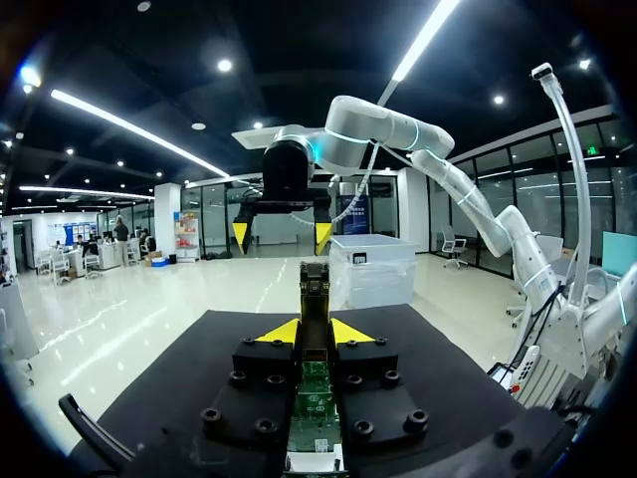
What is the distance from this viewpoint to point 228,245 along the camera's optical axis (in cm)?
530.0

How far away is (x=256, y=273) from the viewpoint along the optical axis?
413.8cm

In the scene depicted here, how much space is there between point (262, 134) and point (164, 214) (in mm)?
4108

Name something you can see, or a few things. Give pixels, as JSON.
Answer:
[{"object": "optical module", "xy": [315, 294]}]

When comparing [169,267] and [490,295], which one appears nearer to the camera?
[490,295]

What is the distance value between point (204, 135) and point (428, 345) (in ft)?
13.410

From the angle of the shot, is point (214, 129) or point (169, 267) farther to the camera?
point (169, 267)

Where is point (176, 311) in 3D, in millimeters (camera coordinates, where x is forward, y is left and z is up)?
(2205, 1921, -917)

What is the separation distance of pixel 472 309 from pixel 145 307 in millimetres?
4450

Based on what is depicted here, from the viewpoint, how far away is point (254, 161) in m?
4.729

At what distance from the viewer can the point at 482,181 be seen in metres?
3.431

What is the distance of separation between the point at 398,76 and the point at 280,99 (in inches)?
62.48

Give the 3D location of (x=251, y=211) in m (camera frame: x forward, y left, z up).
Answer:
(0.293, 0.101, 0.045)

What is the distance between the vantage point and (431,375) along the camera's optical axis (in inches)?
11.73

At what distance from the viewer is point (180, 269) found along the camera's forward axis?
4.372 m

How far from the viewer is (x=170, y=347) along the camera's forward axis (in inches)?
14.77

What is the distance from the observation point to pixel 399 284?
239.5cm

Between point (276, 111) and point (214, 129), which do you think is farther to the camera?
point (214, 129)
